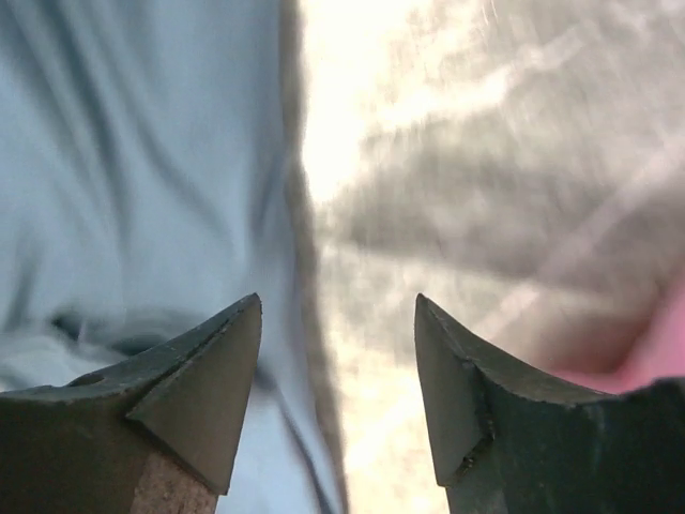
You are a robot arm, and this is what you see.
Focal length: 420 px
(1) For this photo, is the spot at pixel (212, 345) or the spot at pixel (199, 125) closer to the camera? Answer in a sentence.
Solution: From the camera's viewpoint, the closer of the spot at pixel (212, 345) and the spot at pixel (199, 125) is the spot at pixel (212, 345).
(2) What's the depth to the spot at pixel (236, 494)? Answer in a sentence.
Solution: The spot at pixel (236, 494) lies at roughly 28.5 centimeters from the camera.
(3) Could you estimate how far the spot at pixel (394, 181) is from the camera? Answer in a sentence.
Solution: The spot at pixel (394, 181) lies at roughly 16.1 centimeters from the camera.
